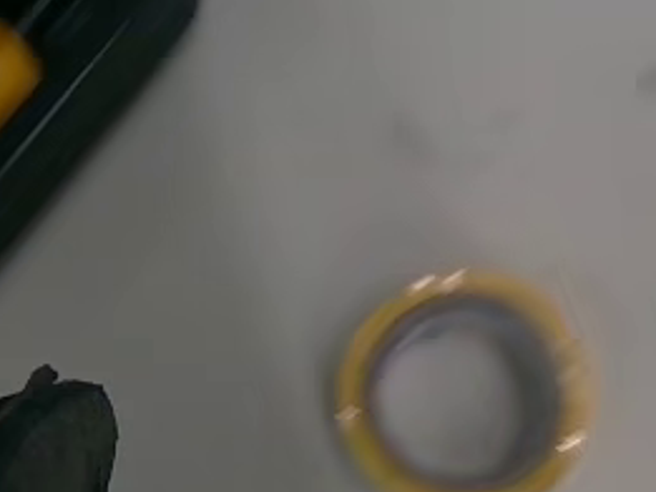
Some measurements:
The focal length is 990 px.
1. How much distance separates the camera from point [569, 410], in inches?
7 inches from the camera.
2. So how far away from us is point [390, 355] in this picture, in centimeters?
I'd estimate 20 centimeters.
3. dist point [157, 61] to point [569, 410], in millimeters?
Around 117 millimeters, point to point.
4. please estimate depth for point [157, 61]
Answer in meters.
Maybe 0.22 meters.
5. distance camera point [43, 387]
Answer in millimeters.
About 88 millimeters.
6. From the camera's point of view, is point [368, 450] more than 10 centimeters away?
yes
